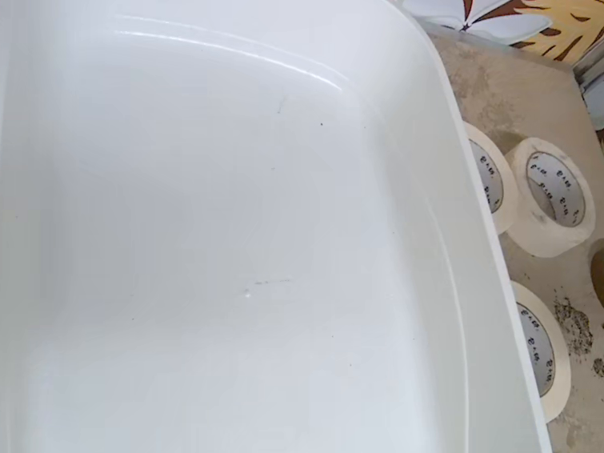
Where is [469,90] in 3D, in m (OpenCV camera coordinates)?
(0.190, -0.142, 0.633)

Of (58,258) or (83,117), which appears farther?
(83,117)

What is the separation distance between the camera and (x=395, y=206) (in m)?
0.481

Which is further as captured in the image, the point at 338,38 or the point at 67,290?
the point at 338,38

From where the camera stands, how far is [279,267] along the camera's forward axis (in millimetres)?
413

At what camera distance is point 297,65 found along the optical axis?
0.505 meters

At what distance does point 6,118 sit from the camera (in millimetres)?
286

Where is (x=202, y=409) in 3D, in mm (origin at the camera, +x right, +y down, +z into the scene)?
(-65, 112, 340)

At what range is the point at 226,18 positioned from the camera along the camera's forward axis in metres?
0.463

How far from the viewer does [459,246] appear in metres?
0.419

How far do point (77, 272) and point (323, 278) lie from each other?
0.592 ft

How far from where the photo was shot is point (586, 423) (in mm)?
488

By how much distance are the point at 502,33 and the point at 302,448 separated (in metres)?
0.593

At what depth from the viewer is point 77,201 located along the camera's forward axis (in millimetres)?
367

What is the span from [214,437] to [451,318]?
0.198 m

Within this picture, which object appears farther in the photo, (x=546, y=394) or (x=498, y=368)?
(x=546, y=394)

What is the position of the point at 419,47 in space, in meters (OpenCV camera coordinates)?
(0.098, -0.138, 0.469)

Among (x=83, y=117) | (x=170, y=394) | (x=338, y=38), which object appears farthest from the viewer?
(x=338, y=38)

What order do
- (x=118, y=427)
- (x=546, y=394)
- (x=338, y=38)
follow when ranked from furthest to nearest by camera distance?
(x=338, y=38)
(x=546, y=394)
(x=118, y=427)

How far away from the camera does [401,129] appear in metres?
0.490

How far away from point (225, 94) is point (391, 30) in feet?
0.496

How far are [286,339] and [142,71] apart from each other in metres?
0.226

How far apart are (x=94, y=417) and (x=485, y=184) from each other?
0.408m
